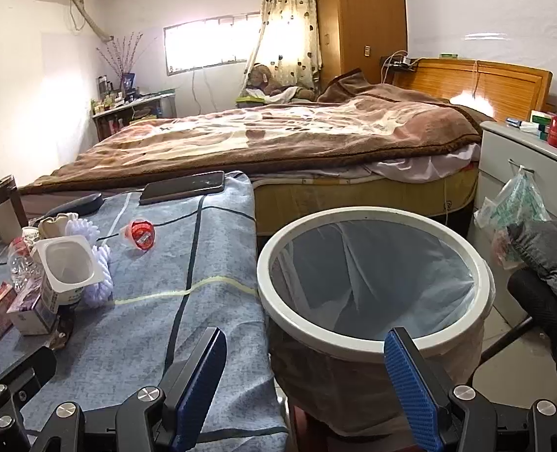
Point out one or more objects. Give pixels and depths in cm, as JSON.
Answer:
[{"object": "bin", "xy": [374, 331], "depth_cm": 41.0}]

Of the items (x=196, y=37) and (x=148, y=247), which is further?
(x=196, y=37)

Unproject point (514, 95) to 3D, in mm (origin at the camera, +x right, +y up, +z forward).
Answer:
(974, 597, 907)

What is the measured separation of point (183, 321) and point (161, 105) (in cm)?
262.5

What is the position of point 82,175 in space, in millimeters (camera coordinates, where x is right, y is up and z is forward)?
(-623, 175, 812)

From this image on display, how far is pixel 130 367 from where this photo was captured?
0.659ft

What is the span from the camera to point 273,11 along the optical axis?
7.658 ft

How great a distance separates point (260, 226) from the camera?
894 mm

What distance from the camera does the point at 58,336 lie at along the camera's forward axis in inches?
8.14

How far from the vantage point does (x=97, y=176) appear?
803 mm

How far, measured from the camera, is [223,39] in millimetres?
2500

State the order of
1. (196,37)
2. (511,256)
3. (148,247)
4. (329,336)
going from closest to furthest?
(329,336)
(148,247)
(511,256)
(196,37)

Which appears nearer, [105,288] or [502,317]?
[105,288]

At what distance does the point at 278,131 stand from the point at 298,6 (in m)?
2.041

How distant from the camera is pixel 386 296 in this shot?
1.306ft

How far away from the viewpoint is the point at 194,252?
336mm

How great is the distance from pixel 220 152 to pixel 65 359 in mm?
852

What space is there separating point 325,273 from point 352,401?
199 mm
